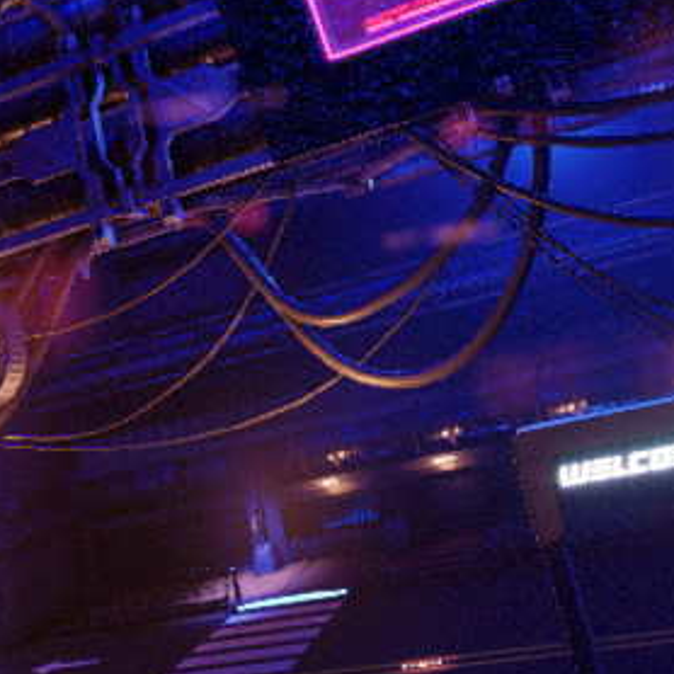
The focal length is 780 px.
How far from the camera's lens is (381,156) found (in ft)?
35.3

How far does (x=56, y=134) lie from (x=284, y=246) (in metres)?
32.2

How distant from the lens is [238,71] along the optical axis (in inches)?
371

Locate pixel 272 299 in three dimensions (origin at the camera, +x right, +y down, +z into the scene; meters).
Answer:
(-0.84, -0.57, 10.22)

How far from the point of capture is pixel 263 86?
886 cm

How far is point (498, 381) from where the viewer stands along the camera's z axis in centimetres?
2770

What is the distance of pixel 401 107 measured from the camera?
28.1 feet

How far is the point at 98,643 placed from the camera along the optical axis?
31815 millimetres

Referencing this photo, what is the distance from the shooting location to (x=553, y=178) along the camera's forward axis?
48357mm

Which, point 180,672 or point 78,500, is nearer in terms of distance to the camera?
point 180,672

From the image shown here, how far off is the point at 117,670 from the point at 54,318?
20.2 meters

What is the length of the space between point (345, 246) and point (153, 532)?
58.2 ft

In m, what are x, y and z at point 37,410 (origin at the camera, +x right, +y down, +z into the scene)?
(-13.67, 2.99, 36.91)

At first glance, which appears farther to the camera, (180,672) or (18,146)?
(180,672)

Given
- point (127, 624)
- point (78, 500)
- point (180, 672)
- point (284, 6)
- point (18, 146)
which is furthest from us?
point (78, 500)

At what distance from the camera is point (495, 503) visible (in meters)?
32.2

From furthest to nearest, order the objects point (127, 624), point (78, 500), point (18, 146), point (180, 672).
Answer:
point (78, 500) → point (127, 624) → point (180, 672) → point (18, 146)

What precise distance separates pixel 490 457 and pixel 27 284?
23.3 m

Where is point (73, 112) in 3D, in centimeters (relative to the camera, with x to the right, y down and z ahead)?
(-360, -309, 1020)

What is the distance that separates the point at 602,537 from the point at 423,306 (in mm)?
10853

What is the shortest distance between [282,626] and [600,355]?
551 inches

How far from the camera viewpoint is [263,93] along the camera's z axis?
29.2ft

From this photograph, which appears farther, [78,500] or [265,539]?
[78,500]
